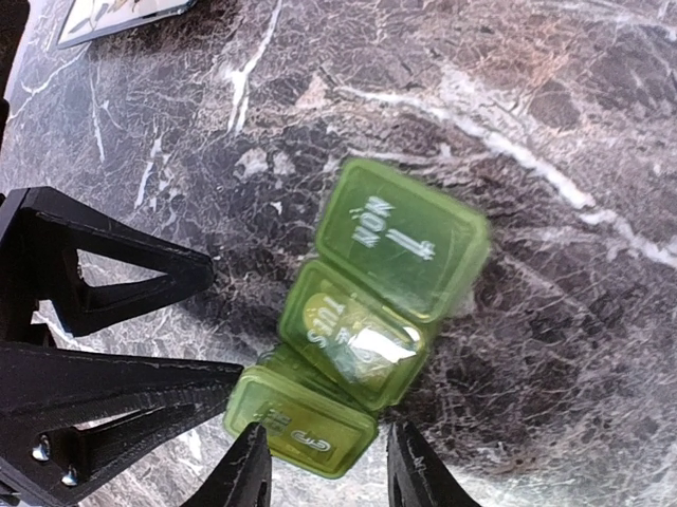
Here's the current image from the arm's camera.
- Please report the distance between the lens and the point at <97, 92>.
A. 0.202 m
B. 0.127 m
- A
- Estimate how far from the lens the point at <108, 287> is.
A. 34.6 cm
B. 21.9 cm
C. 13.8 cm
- C
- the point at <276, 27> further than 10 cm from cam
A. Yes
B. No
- A
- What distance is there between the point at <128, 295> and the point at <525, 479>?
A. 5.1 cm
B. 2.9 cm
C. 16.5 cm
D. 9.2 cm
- C
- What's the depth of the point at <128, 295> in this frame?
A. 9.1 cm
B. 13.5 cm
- B
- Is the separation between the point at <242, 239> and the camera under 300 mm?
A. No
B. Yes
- B
